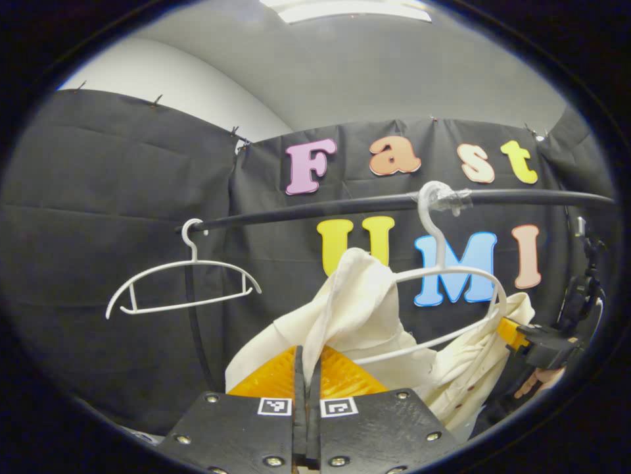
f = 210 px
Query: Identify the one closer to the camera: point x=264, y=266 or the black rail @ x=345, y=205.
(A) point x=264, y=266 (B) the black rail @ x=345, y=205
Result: (B)
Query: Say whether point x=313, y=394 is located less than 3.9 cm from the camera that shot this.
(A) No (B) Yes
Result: (A)
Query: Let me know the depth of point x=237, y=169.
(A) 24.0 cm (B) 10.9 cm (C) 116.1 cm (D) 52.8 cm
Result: (C)
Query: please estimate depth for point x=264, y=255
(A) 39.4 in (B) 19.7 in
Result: (A)
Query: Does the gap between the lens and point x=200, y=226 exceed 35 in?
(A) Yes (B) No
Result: (B)
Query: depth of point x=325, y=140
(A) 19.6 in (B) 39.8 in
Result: (B)
